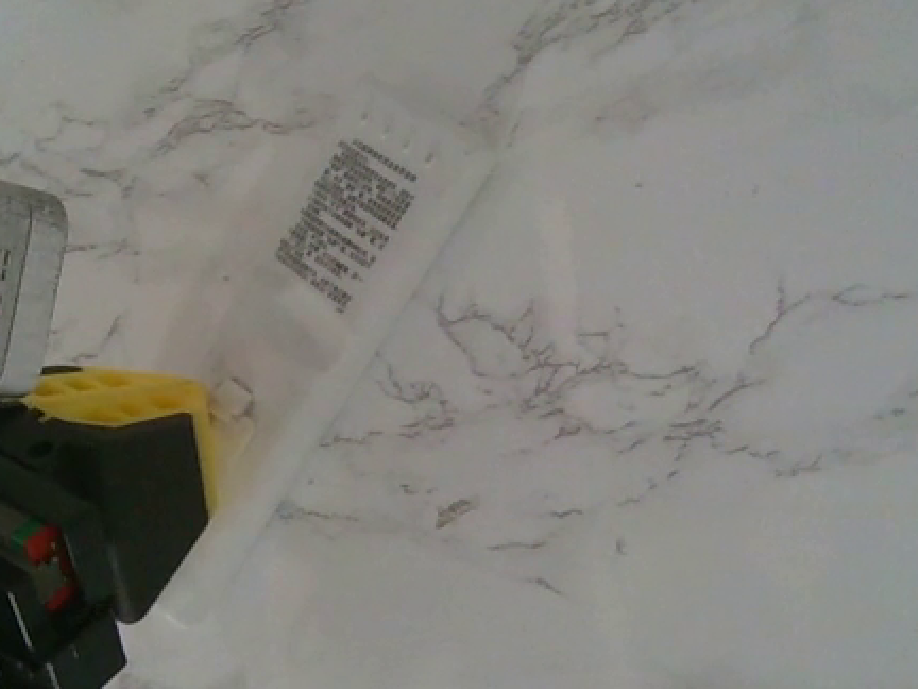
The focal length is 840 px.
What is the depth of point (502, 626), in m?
0.243
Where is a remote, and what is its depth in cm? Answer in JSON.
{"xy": [347, 222], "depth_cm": 24.5}
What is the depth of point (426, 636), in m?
0.254
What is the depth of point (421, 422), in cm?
25.5
